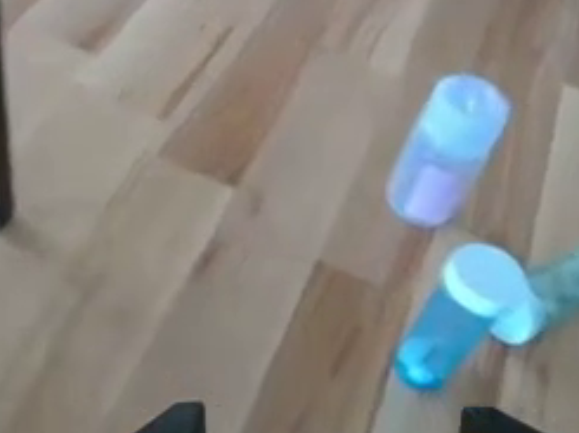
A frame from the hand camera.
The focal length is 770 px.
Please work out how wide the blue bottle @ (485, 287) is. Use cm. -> 2.3
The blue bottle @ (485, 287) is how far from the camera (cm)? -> 25.1
